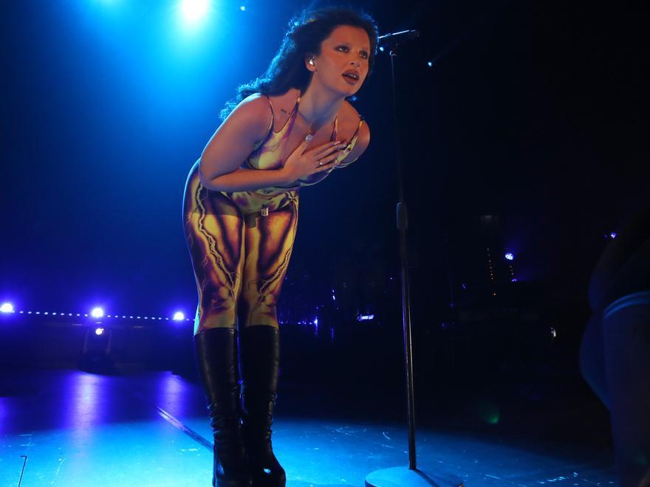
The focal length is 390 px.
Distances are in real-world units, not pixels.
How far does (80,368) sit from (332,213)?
592 cm

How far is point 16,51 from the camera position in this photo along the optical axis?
3986mm

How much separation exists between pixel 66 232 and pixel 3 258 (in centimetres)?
92

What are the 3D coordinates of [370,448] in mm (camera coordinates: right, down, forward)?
(205, 923, 1772)

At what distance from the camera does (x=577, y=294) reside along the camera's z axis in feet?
18.3

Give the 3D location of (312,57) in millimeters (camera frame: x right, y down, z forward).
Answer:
(-41, -584, 1238)

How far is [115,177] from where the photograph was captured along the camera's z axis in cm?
534

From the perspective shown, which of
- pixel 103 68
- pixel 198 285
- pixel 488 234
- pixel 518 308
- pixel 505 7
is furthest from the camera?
pixel 488 234

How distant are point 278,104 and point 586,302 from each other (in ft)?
18.9

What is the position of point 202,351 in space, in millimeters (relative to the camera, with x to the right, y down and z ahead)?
(-369, 325, 1183)

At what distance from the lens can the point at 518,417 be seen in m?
2.64

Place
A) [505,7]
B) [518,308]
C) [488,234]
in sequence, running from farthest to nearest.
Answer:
[488,234], [518,308], [505,7]

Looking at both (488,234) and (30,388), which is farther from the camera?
(488,234)

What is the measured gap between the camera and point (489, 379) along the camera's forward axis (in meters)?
4.77

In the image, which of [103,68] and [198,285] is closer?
[198,285]

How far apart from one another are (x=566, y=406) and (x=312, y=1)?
4.09m

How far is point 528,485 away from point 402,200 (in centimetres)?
110

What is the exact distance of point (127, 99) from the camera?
14.9 ft

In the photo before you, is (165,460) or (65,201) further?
(65,201)

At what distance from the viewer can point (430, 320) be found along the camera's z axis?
536 centimetres

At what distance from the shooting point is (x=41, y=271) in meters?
6.12

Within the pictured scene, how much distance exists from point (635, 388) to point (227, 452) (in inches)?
39.7

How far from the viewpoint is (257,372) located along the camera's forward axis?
122 cm
